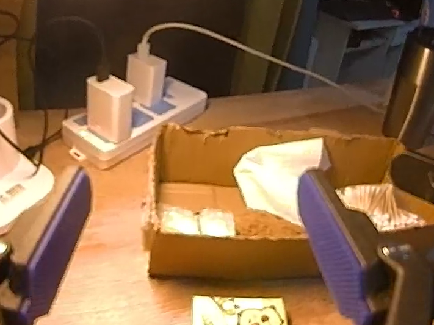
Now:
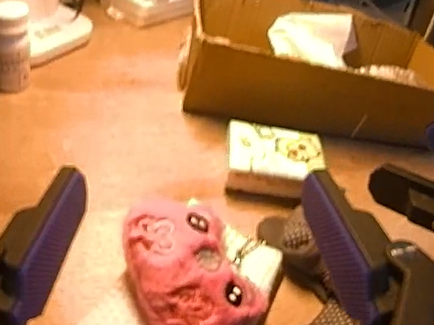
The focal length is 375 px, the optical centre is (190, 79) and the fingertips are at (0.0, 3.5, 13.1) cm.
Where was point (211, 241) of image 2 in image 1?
out of view
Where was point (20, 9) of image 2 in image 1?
out of view
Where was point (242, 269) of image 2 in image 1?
out of view
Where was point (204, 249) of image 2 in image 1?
out of view
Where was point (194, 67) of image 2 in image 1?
[153, 244]
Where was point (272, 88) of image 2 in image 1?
[234, 257]
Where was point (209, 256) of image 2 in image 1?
out of view
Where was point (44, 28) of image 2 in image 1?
[6, 190]
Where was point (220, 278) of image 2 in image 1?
out of view
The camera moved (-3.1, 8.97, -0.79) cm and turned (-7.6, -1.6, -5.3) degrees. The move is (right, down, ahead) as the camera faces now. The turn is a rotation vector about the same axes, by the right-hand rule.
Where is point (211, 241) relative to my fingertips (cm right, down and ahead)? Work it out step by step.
In image 1: out of view, so can't triangulate
Depth ≈ 15.4 cm
Right of the camera ≈ 0.9 cm
Down from the camera ≈ 7.1 cm
From the fingertips = (right, down, depth) - fingertips = (0.9, 7.1, 15.4) - (0.0, 3.5, 13.1) = (0.9, 3.6, 2.3) cm
Is that point where the fingertips would close? no
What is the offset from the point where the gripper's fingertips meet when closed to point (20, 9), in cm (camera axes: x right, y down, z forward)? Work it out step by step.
In image 1: out of view, so can't triangulate
Depth ≈ 23.9 cm
Right of the camera ≈ -11.9 cm
Down from the camera ≈ -4.9 cm
From the fingertips = (right, down, depth) - fingertips = (-11.9, -4.9, 23.9) - (0.0, 3.5, 13.1) = (-11.9, -8.4, 10.8) cm
Is that point where the fingertips would close? no
